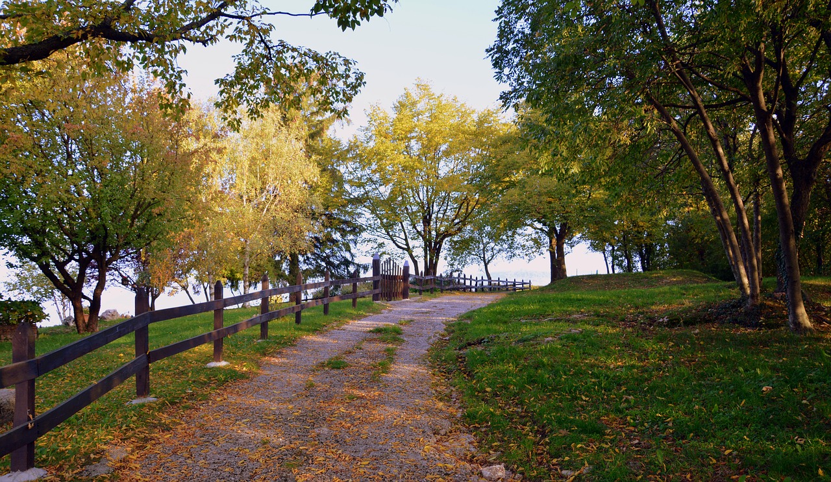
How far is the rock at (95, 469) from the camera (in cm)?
450.0
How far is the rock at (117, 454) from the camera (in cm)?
487.1
